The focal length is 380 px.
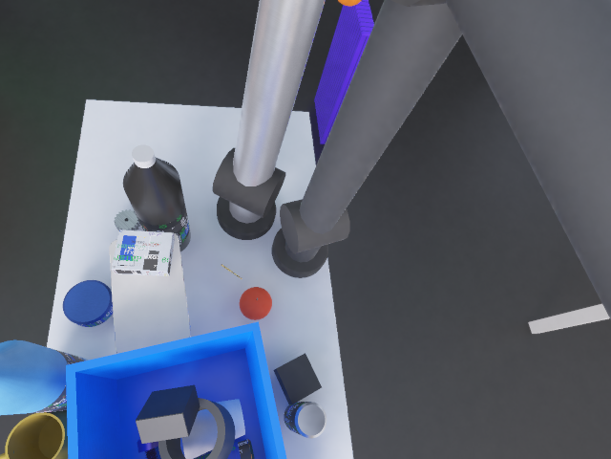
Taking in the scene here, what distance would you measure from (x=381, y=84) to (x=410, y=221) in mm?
1453

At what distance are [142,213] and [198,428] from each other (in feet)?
1.176

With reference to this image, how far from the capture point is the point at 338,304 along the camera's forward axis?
1523mm

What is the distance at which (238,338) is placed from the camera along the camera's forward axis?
1.993 feet

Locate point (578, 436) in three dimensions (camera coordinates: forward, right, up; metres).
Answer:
(1.497, 1.079, -0.818)

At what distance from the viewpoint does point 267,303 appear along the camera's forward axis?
0.753 m

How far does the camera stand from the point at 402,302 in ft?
5.185

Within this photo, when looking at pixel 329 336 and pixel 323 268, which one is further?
pixel 323 268

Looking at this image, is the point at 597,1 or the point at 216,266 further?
the point at 216,266

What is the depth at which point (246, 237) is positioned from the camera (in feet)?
2.752

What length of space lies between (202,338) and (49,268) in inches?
44.44

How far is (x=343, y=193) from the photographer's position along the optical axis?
0.545 metres

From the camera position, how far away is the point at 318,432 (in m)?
0.606

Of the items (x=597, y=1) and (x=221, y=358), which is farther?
(x=221, y=358)

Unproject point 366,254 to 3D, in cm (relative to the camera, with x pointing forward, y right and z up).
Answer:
(163.7, 26.2, -10.9)

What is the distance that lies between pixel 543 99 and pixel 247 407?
695 millimetres

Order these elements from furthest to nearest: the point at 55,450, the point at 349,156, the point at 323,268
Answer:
the point at 323,268, the point at 55,450, the point at 349,156

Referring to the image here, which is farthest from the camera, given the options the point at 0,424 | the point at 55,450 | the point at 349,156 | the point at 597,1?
the point at 0,424

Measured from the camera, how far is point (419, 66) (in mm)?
334

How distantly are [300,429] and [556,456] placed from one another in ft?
4.587

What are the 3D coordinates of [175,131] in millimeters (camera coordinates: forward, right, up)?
(935, -322, 242)

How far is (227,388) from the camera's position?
0.725 m

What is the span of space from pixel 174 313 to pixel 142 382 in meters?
0.190
